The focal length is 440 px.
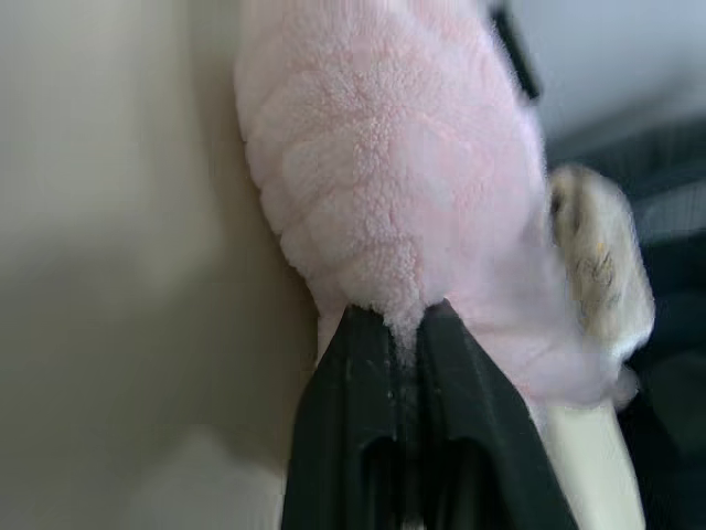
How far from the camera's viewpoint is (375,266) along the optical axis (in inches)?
2.98

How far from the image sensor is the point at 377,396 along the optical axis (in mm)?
63

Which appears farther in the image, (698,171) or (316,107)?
(698,171)

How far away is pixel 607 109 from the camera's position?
896 mm

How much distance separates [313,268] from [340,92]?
35 millimetres

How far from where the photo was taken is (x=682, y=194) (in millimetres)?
880

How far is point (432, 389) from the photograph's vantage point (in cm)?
6.5

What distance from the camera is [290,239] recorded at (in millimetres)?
90

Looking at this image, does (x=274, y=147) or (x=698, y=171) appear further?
(x=698, y=171)

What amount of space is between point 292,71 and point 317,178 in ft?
0.083

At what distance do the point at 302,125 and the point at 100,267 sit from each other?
0.048 metres

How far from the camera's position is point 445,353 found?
0.069 m

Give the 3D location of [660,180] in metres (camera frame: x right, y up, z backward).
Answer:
(0.645, 0.183, -0.901)

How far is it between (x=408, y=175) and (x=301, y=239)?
0.024 m

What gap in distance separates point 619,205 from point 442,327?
18.19 inches

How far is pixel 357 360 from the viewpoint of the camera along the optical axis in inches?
2.69

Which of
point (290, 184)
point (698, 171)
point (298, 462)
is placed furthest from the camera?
point (698, 171)

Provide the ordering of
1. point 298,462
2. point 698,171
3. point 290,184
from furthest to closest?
point 698,171, point 290,184, point 298,462

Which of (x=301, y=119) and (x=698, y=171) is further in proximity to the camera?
(x=698, y=171)

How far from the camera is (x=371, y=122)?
0.277ft

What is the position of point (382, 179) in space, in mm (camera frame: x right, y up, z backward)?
(5, 16, -80)

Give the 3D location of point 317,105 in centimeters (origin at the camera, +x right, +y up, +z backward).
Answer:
(-0.7, 3.2, -8.6)
